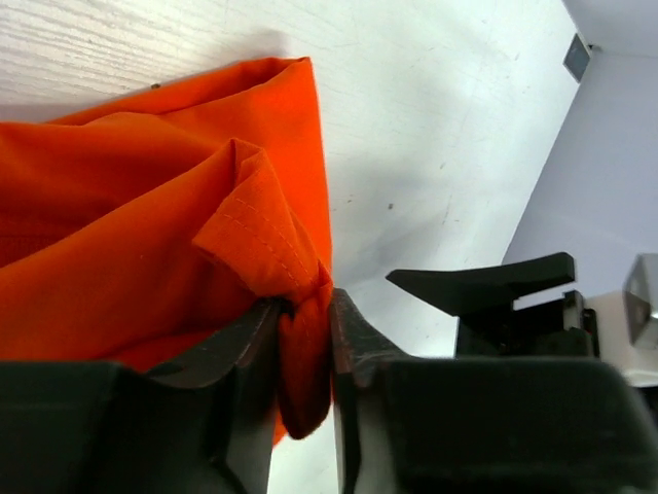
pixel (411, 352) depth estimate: 0.513 metres
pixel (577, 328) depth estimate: 0.245 metres
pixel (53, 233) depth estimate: 0.132 metres
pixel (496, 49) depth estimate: 0.342 metres
